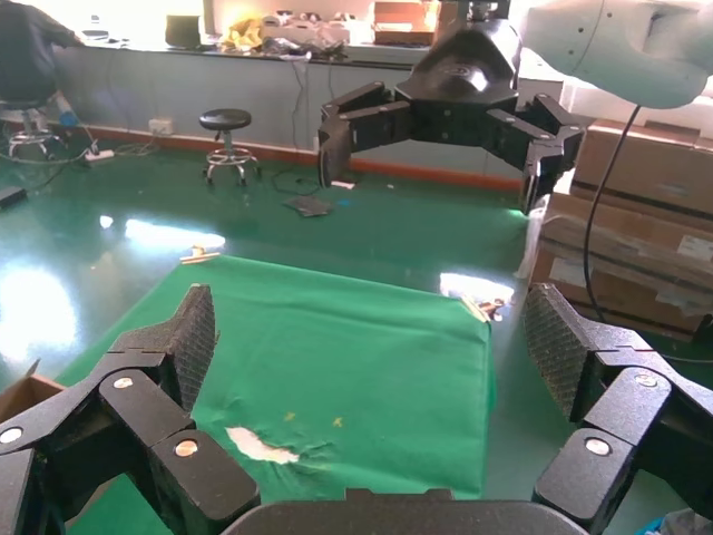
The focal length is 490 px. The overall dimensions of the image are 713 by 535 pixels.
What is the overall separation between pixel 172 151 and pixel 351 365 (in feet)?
11.287

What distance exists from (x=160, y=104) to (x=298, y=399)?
358.8cm

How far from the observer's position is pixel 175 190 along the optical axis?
3077 mm

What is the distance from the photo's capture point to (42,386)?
2.014ft

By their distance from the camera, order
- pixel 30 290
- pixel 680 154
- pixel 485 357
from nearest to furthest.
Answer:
pixel 485 357 < pixel 680 154 < pixel 30 290

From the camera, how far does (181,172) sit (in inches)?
130.07

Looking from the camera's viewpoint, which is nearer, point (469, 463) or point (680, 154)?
point (469, 463)

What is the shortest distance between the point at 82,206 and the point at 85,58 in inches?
59.19

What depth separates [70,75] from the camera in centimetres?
371.8

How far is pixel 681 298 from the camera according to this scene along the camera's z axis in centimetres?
180.4

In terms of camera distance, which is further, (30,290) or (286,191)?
(286,191)

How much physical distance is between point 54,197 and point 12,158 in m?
0.849

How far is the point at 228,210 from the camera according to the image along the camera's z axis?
9.388ft

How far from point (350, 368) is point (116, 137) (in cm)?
391.2

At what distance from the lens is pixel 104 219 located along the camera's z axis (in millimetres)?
2726

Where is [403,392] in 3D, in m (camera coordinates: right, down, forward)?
(0.065, 0.173, 0.669)

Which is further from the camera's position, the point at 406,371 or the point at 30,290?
the point at 30,290

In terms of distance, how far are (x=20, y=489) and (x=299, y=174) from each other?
10.973 feet

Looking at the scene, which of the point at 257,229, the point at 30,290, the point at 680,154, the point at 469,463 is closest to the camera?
the point at 469,463

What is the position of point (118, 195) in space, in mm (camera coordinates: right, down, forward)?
(-1484, -448, 2969)

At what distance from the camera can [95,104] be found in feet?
12.435

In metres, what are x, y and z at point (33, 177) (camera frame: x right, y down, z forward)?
(-2.155, -0.599, 3.151)

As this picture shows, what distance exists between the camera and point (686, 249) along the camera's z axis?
1.718 meters
